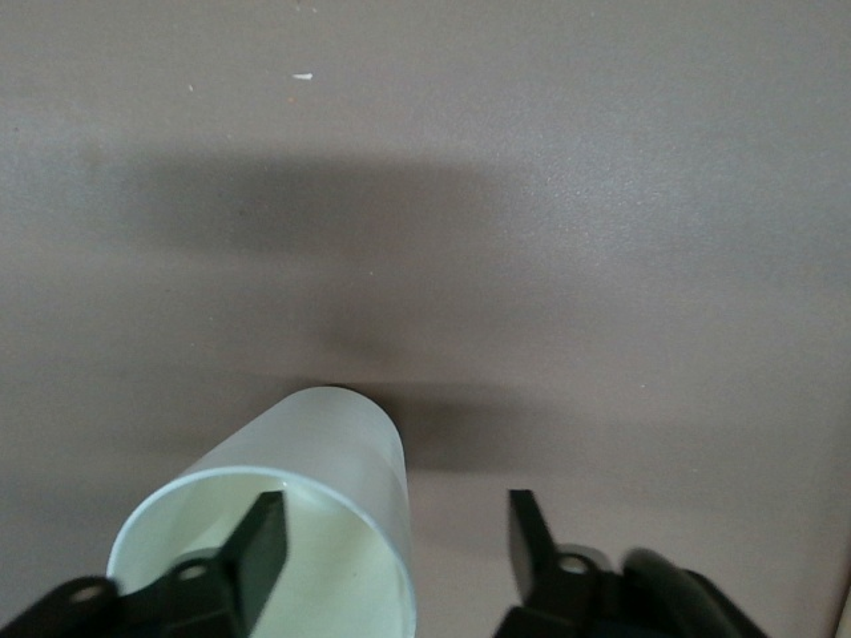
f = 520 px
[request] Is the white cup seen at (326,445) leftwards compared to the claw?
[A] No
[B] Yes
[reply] [B] Yes
